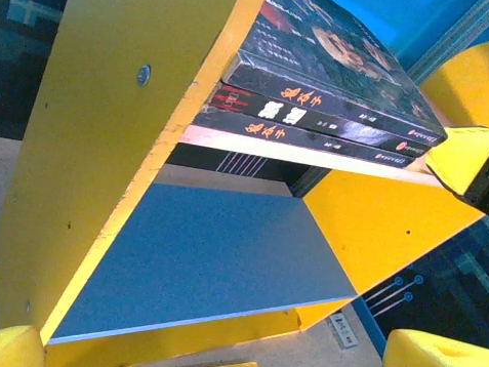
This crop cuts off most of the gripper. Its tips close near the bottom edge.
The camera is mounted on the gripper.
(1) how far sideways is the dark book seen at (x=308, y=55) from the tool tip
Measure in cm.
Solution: right 5.1 cm
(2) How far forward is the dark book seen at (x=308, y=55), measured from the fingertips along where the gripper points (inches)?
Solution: 6.5 in
